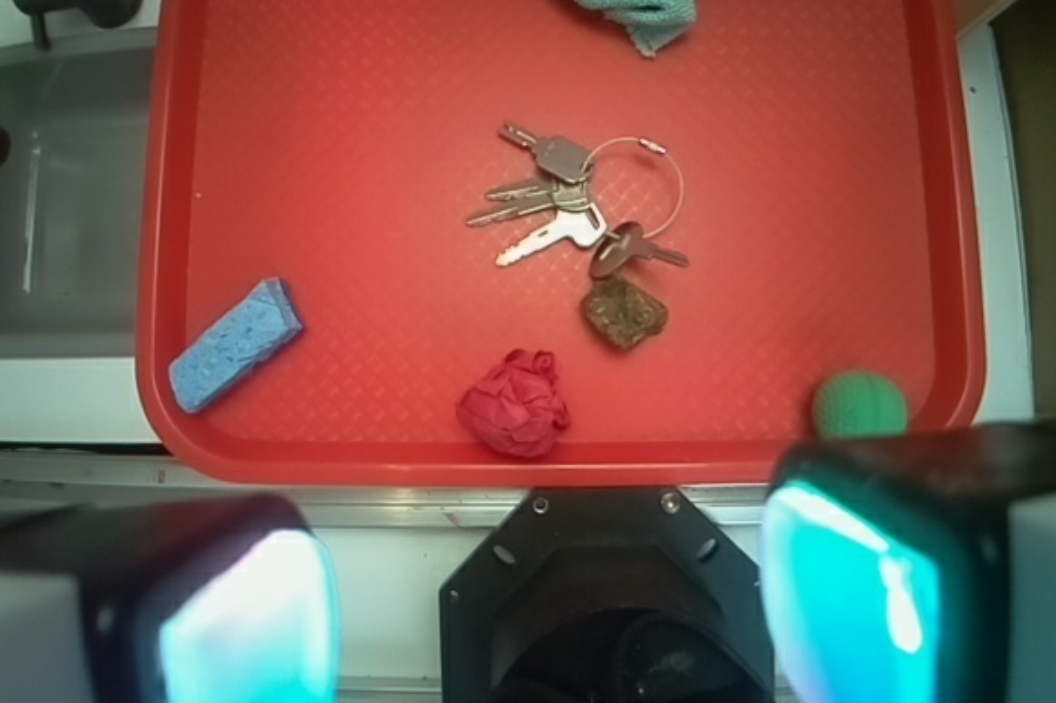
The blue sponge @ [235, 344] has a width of 0.029m.
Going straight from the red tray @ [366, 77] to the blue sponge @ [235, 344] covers 0.149m.
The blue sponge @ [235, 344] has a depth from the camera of 0.271m.
